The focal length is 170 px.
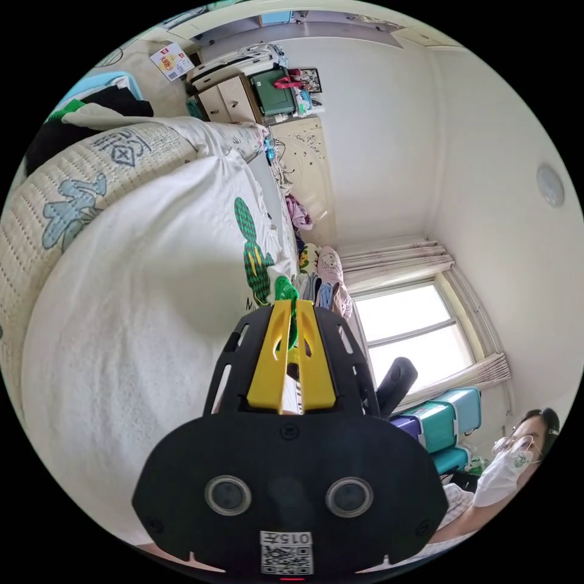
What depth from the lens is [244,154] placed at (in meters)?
0.555

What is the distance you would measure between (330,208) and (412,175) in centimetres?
144.8

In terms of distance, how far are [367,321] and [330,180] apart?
2.043 meters

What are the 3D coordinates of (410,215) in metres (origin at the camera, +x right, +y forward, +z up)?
(2.030, 2.391, 1.444)

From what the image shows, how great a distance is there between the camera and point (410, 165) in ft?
5.554

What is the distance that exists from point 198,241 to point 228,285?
0.270 ft

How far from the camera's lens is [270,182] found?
3.345ft

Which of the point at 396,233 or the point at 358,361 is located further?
the point at 396,233

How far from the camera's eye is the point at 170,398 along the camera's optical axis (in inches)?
3.97

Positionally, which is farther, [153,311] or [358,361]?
[153,311]

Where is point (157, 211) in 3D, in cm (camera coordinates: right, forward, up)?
(-14.0, 12.6, 8.8)

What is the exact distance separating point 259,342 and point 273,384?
1.00 inches

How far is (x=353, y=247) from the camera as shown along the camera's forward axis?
2807mm

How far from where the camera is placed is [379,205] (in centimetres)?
229.0

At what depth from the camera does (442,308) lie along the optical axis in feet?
6.955

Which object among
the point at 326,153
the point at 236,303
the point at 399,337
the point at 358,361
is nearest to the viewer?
the point at 358,361

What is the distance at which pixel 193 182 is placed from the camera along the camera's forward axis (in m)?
0.194

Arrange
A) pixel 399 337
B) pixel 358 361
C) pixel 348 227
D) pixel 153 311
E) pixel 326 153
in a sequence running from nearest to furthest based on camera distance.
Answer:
pixel 358 361 < pixel 153 311 < pixel 326 153 < pixel 399 337 < pixel 348 227

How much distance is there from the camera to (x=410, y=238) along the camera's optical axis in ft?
8.776

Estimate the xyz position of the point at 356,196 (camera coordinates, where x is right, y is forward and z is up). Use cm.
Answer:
(91.8, 217.4, 150.5)

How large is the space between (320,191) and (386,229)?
1.424m

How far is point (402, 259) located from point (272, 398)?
2.977 m
